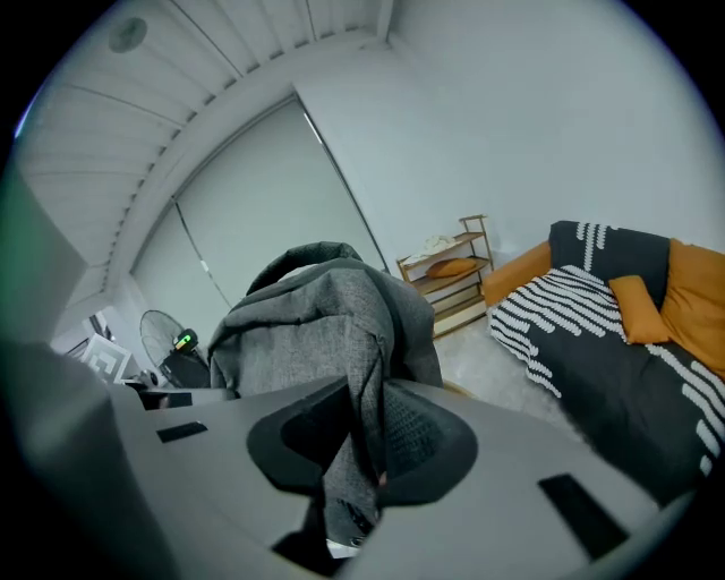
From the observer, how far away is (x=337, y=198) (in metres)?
1.688

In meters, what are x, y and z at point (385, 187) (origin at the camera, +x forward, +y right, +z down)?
(1.460, 0.213, -0.986)

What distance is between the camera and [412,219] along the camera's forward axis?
155.5 centimetres

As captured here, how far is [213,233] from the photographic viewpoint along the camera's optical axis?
1.685 metres

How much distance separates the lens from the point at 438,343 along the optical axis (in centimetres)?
152.2

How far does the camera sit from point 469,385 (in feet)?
3.301

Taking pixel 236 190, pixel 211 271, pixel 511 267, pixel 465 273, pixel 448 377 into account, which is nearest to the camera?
pixel 511 267

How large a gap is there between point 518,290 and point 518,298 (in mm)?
72

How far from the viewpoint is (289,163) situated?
60.20 inches

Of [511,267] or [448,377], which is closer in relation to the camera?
[511,267]

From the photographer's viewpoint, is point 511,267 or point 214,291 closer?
point 511,267

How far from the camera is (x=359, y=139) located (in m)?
1.310

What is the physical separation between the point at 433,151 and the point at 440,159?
10.4cm

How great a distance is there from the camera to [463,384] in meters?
1.038

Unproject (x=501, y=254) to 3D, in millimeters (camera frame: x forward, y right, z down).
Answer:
(1582, 1529, -423)

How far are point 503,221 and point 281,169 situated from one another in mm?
2396

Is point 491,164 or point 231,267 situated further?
point 231,267

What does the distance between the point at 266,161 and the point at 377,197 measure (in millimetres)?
1340

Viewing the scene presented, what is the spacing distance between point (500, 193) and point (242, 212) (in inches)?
107.41

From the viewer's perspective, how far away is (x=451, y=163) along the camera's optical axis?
1387 mm

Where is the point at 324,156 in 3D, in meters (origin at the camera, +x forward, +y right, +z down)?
(1.536, -0.410, -1.449)

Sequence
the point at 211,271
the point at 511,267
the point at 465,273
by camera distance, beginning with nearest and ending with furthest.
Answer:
the point at 511,267 < the point at 465,273 < the point at 211,271

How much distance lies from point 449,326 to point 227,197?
2.819 meters
